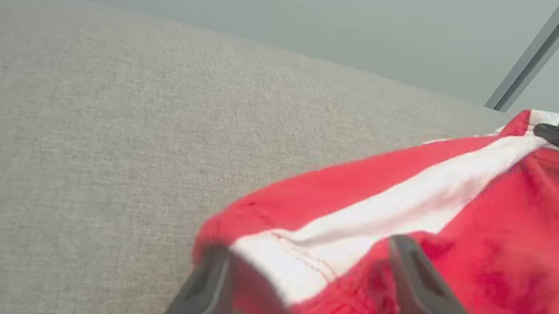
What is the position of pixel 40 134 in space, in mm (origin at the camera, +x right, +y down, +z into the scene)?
(-96, -8, 169)

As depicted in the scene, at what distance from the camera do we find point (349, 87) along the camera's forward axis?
0.30m

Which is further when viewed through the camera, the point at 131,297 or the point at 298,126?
the point at 298,126

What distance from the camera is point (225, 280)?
88 mm

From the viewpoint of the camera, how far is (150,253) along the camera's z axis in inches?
5.42

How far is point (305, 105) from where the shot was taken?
0.26 metres

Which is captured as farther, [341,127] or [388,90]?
[388,90]

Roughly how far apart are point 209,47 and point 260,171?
124mm

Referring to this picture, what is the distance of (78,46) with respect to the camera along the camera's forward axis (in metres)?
0.23

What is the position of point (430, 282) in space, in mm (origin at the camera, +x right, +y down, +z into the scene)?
(34, 28, 81)

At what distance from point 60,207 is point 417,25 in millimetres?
635

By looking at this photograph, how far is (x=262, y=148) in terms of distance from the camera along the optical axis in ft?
0.67

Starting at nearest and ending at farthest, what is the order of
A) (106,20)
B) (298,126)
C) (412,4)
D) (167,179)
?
(167,179)
(298,126)
(106,20)
(412,4)

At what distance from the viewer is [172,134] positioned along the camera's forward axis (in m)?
0.19

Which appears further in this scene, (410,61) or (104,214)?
(410,61)

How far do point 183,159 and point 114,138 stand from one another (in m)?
0.03

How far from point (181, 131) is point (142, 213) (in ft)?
0.18

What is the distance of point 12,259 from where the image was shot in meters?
0.12

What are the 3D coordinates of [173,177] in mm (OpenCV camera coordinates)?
(-44, 9, 170)

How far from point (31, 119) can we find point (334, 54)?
545 millimetres

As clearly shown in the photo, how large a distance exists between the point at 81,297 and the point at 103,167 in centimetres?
5.9

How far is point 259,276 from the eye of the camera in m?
0.10

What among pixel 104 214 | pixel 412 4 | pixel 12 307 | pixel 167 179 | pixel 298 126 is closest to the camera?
pixel 12 307
